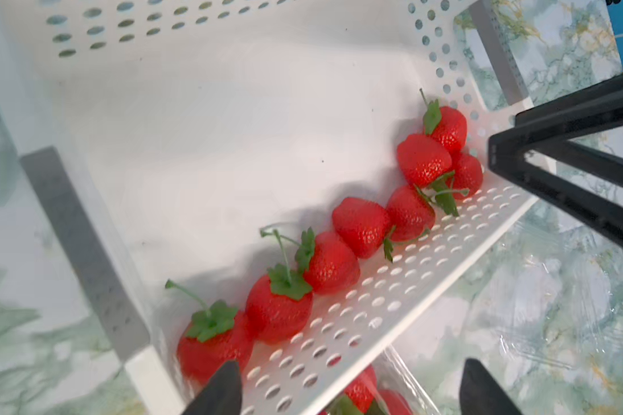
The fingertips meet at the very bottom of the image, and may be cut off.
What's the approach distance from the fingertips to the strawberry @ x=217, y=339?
8.5 cm
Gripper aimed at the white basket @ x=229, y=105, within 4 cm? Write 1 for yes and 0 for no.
0
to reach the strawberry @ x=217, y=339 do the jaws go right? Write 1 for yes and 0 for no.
0
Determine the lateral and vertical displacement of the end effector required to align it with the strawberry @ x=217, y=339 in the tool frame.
left: 6.8 cm, down: 8.7 cm
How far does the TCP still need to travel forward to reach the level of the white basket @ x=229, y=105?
19.2 cm
